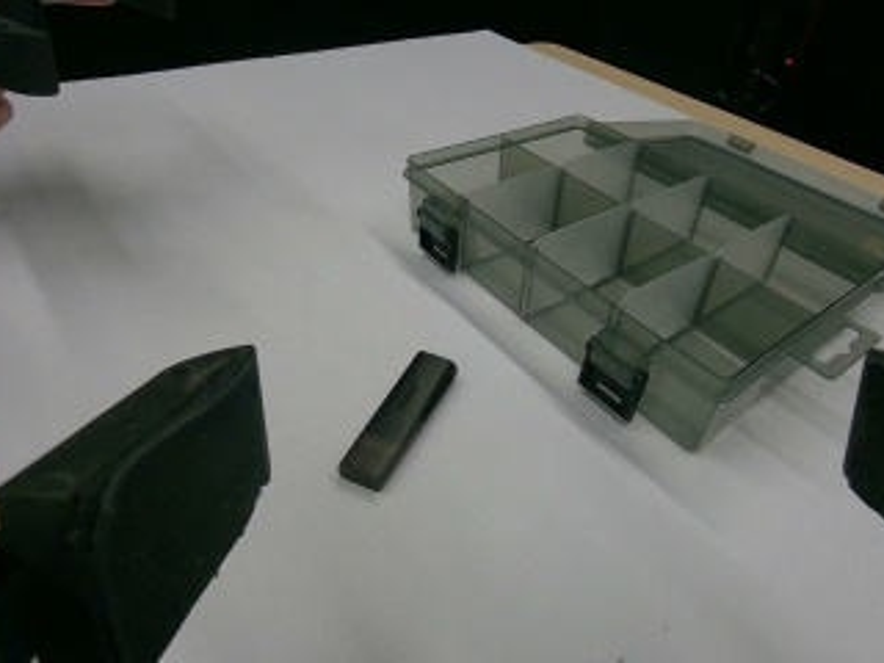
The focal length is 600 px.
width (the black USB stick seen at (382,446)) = 0.017 meters
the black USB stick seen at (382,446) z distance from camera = 0.207 meters
